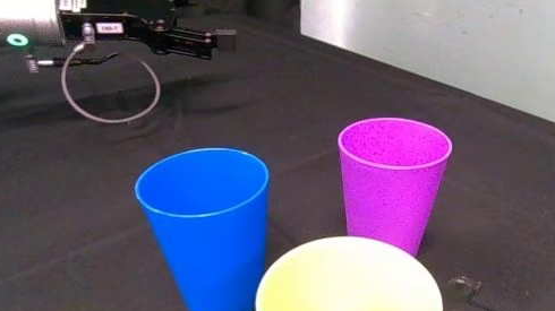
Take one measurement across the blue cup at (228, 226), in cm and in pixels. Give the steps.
True span: about 5.5 cm
Edges: (164, 256), (268, 208)
Span in pixels = sqrt((268 - 164)^2 + (256 - 208)^2) = 115 px
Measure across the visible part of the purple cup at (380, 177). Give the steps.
True span: about 5.6 cm
Edges: (340, 164), (436, 195)
Span in pixels = sqrt((436 - 340)^2 + (195 - 164)^2) = 101 px
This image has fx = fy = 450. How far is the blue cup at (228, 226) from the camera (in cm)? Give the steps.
Distance from the camera = focal length * true span / span in pixels = 450 * 5.5 / 115 = 21.5 cm
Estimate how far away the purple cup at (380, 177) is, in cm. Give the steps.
Distance from the camera = focal length * true span / span in pixels = 450 * 5.6 / 101 = 25.0 cm
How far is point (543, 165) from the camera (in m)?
0.394
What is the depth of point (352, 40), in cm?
106.2
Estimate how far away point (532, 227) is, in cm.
32.1
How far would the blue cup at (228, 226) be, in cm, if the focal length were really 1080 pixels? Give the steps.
Distance from the camera = focal length * true span / span in pixels = 1080 * 5.5 / 115 = 51.7 cm
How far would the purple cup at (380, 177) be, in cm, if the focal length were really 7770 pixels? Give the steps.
Distance from the camera = focal length * true span / span in pixels = 7770 * 5.6 / 101 = 430.8 cm
